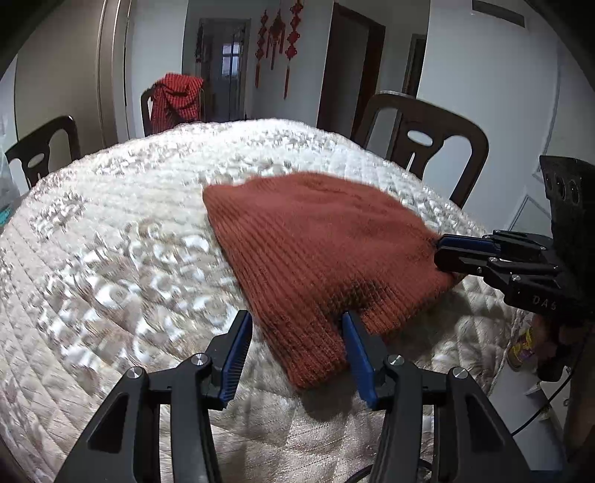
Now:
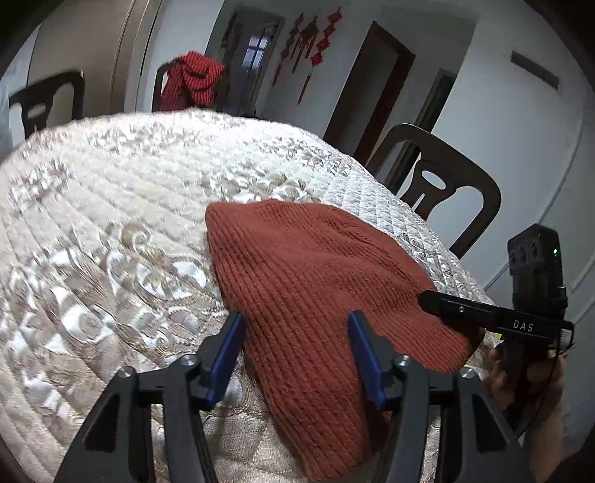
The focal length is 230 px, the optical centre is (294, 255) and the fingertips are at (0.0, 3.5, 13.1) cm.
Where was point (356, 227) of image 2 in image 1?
[335, 185]
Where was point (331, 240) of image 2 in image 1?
[307, 193]
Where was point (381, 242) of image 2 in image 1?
[364, 194]
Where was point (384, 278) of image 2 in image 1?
[365, 220]
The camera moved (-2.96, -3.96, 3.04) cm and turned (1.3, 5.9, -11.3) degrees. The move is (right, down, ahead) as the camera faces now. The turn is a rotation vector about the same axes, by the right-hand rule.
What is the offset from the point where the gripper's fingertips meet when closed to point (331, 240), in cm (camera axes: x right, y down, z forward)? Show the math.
Match in image 1: (307, 193)
Lens distortion: small
With the camera's turn undone = (307, 193) rotated by (-1.3, -5.9, 11.3) degrees = (295, 200)
Parallax in y = 200 - 240 = -40 px
Pixels from centre = 200 - 255 = -55 px
Depth = (focal length * move down - pixels from centre * move ahead) / parallax = (230 * (-3.96) - (-55) * 3.04) / (-40) = (-910.8 - (-167.2)) / (-40) = -743.6 / (-40) = 18.6 cm
Right of the camera = (x - centre x) * depth / focal length = (331 - 294) * 18.6 / 230 = 3.0 cm
Down from the camera = (y - centre y) * depth / focal length = (240 - 255) * 18.6 / 230 = -1.2 cm
From the fingertips = (right, down, depth) - fingertips = (3.0, -1.2, 18.6) - (0.0, 3.5, 13.1) = (3.0, -4.7, 5.5) cm
Between the fingers? no
